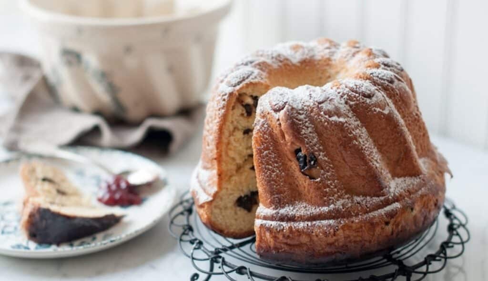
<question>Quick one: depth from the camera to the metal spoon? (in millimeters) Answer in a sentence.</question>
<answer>From where the picture was taken, the metal spoon is about 939mm away.</answer>
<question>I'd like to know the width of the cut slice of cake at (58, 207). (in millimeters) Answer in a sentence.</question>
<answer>The cut slice of cake at (58, 207) is approximately 58mm in width.</answer>
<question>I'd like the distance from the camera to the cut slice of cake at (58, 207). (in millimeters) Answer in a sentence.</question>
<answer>The distance from the camera to the cut slice of cake at (58, 207) comes out to 805mm.</answer>
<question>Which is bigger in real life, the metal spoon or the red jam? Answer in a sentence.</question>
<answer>Comparing the metal spoon and the red jam, the one that measures more along its longest axis is the metal spoon.</answer>
